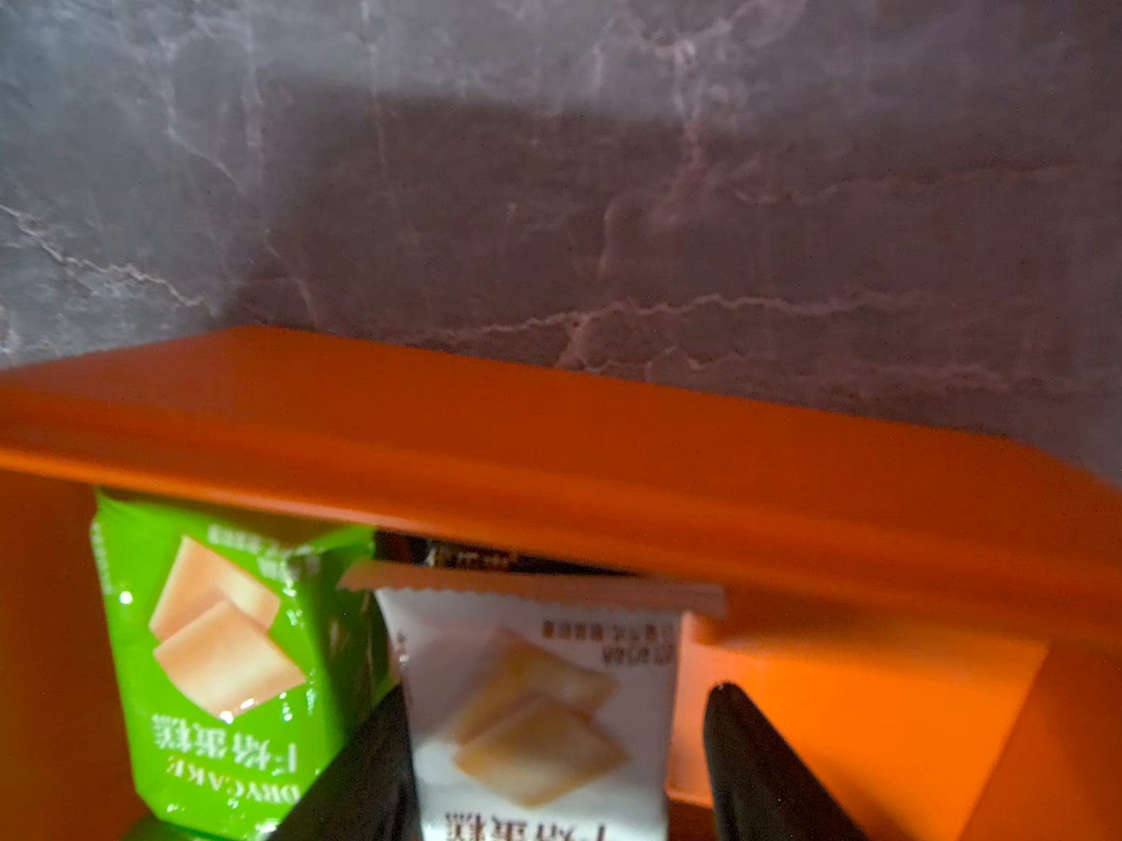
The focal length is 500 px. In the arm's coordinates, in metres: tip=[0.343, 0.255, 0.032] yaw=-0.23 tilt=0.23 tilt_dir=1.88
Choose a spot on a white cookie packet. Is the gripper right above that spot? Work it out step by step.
White cookie packet: at (540, 768)
Spot straight below the gripper: (560, 719)
Offset right in the image ~ -0.001 m
Offset up in the image ~ 0.008 m (as if seen from straight overhead; perspective puts the point's pixel below the landing spot)
Image right, in the arm's axes = (cos(yaw), sin(yaw)) = (cos(-0.23), sin(-0.23)) = (0.974, -0.228)
Image up, in the arm's axes = (-sin(yaw), cos(yaw)) = (0.228, 0.974)
Move = offset right * image right + offset up * image up = -0.001 * (0.974, -0.228) + 0.008 * (0.228, 0.974) = (0.001, 0.008) m
Goal = tip + move = (0.343, 0.255) + (0.001, 0.008) = (0.344, 0.263) m
Distance to move = sqrt(0.001**2 + 0.008**2) = 0.008 m
Lined up (within 0.02 m)? 0.008 < 0.02, so yes
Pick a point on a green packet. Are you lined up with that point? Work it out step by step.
Green packet: at (213, 653)
Spot straight below the gripper: (560, 719)
Offset right in the image ~ -0.057 m
Offset up in the image ~ 0.019 m
Image right, in the arm's axes = (cos(yaw), sin(yaw)) = (cos(-0.23), sin(-0.23)) = (0.974, -0.228)
Image up, in the arm's axes = (-sin(yaw), cos(yaw)) = (0.228, 0.974)
Move = offset right * image right + offset up * image up = -0.057 * (0.974, -0.228) + 0.019 * (0.228, 0.974) = (-0.051, 0.032) m
Goal = tip + move = (0.343, 0.255) + (-0.051, 0.032) = (0.292, 0.287) m
Distance to move = sqrt((-0.051)**2 + 0.032**2) = 0.060 m
Lined up (within 0.02 m)? 0.060 >= 0.02, so no
